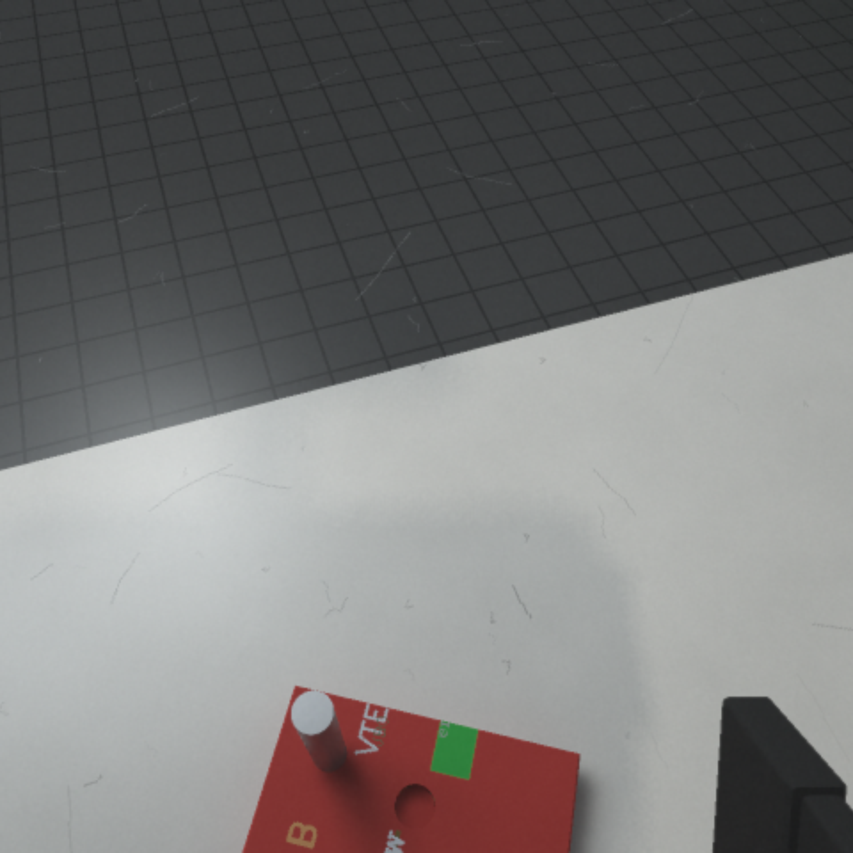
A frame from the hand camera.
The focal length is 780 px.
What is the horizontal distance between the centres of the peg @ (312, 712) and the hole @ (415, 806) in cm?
2.1
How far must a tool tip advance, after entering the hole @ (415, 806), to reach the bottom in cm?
0.3
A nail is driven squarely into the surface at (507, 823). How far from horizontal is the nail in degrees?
90
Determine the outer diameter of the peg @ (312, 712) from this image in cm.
0.7
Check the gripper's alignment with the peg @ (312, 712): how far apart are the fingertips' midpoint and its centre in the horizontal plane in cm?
1.7
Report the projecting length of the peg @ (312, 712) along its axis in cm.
3.6
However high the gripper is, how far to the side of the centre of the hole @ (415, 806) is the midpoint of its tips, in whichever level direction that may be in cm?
1.0
